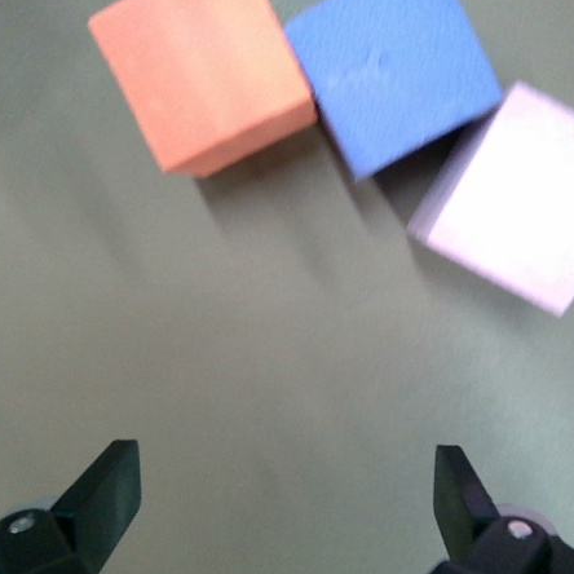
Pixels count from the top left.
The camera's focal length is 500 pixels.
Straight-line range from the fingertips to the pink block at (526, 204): 125 millimeters.
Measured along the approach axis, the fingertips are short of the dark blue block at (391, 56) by 22 millimeters.
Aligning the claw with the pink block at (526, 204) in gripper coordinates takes 85 millimeters right and 88 millimeters up.
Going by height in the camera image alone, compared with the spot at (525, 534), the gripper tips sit higher.
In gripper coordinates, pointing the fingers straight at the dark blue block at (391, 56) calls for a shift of 35 millimeters right and 139 millimeters up.
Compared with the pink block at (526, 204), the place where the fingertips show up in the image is lower.
